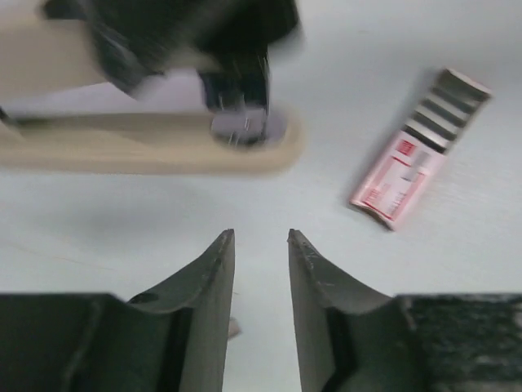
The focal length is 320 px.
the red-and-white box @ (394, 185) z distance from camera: 24.8 cm
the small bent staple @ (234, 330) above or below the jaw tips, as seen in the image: below
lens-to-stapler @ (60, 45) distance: 9.5 cm
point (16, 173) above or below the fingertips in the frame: above
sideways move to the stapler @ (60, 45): 5.9 cm left
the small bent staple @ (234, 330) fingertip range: 14.3 cm
